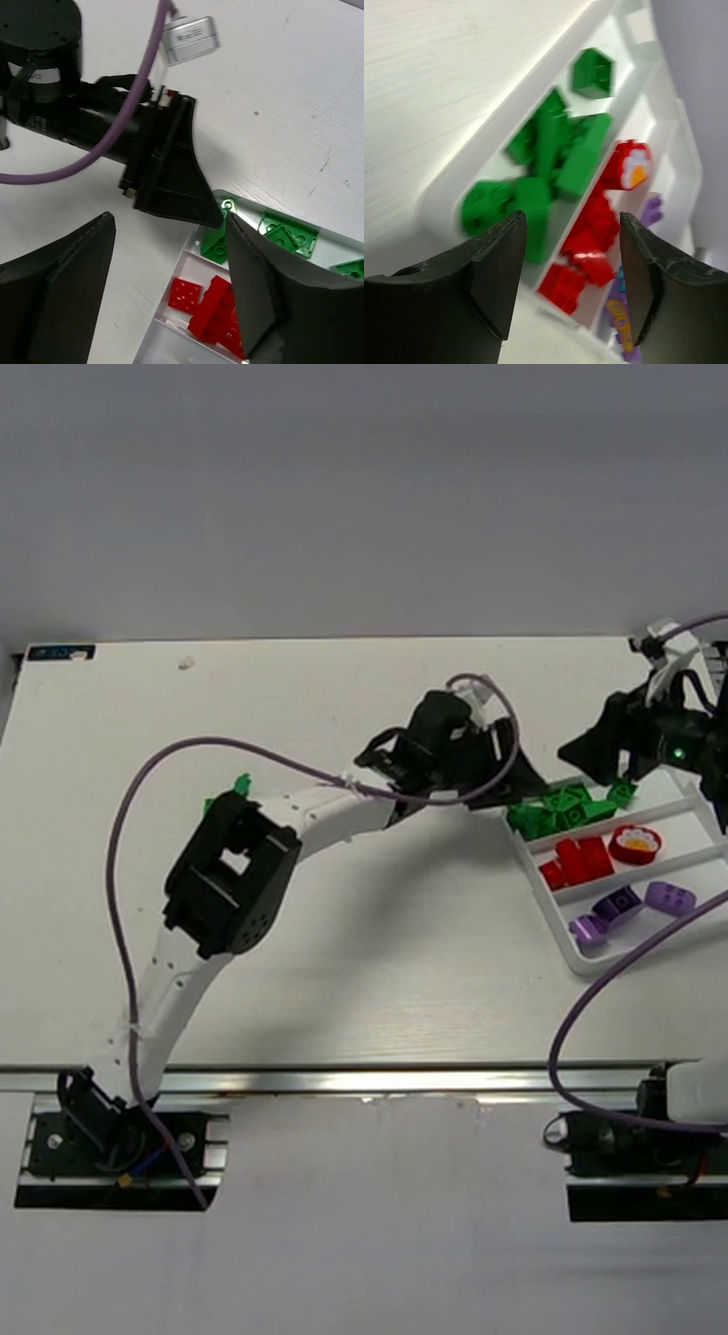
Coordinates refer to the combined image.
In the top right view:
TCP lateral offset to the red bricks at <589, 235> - right 0.010 metres
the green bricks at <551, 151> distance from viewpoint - 0.195 metres
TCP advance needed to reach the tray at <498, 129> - 0.053 metres
